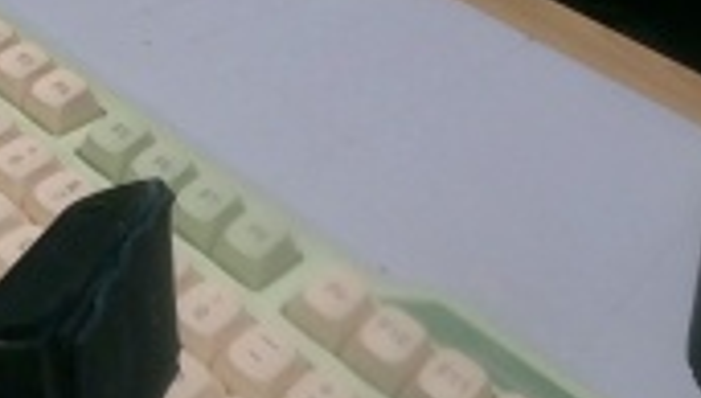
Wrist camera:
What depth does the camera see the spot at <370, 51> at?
Approx. 0.415 metres.

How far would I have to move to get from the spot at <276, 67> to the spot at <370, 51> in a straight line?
Approx. 0.052 metres.

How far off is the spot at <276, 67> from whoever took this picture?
Approx. 0.386 metres.

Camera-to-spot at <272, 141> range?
Approx. 0.345 metres.

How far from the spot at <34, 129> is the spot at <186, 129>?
Approx. 0.075 metres.

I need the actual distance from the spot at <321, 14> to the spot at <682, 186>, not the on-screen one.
Approx. 0.184 metres.

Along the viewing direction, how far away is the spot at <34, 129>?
Approx. 0.274 metres.

